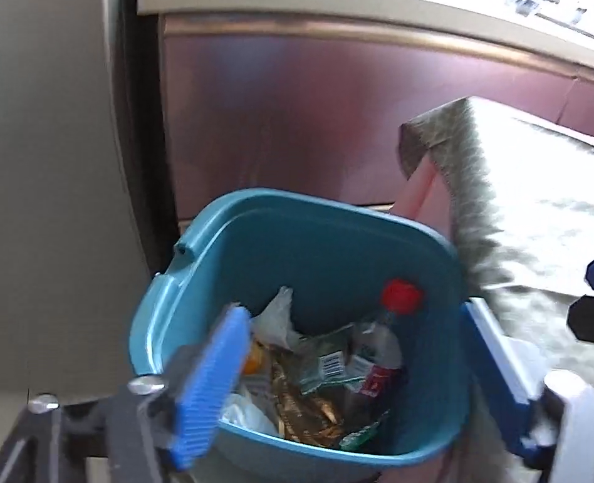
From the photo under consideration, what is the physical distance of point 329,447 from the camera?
0.270 meters

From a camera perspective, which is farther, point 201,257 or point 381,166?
point 381,166

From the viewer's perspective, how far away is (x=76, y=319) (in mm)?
558

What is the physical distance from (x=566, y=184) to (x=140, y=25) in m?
0.489

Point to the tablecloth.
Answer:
(537, 229)

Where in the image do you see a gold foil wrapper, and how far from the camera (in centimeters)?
(306,408), 28.7 centimeters

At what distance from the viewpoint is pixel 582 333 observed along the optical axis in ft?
0.349

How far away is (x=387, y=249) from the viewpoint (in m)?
0.297

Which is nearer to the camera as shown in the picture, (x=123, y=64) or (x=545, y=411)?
(x=545, y=411)

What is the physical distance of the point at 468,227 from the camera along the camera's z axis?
0.789 feet

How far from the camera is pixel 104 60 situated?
12.39 inches

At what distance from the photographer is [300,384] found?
293 mm

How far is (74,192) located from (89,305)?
21.7 cm

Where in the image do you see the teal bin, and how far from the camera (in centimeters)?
(324, 242), 30.8 centimeters

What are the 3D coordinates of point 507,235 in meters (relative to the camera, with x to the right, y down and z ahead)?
(0.126, -0.002, 0.208)

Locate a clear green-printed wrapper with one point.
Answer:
(331,361)

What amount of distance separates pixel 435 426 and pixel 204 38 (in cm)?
44.8

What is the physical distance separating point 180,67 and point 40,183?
22.2 cm

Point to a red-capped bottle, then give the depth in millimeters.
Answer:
[381, 342], 298 millimeters

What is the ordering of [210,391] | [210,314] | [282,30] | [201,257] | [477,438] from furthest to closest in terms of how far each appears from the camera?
[282,30]
[210,314]
[201,257]
[477,438]
[210,391]

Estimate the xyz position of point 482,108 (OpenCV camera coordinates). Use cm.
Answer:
(18.9, -13.6, 34.7)

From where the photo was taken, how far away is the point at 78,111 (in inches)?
13.41

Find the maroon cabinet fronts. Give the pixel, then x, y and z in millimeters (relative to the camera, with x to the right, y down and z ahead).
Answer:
(349, 104), at (71, -191, 512)
